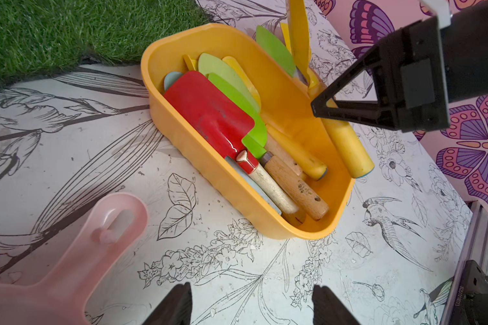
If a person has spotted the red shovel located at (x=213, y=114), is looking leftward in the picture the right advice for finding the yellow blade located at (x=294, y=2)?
no

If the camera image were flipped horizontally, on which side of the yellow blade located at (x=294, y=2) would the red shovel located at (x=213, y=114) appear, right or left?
right

